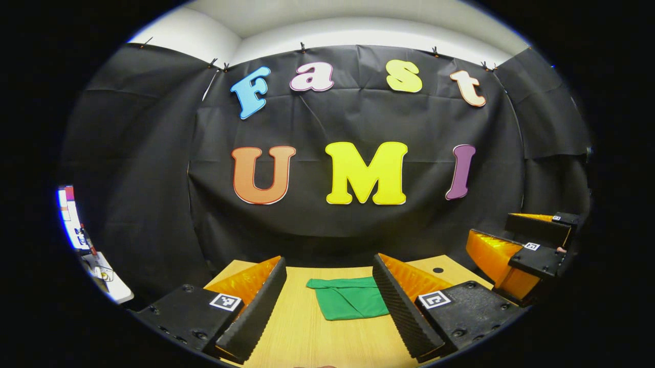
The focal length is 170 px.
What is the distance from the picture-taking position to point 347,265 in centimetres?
67.8

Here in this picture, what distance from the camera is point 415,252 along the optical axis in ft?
2.182

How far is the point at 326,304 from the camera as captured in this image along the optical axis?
14.70 inches

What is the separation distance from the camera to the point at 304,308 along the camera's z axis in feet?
1.146

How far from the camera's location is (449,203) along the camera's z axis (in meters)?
0.608
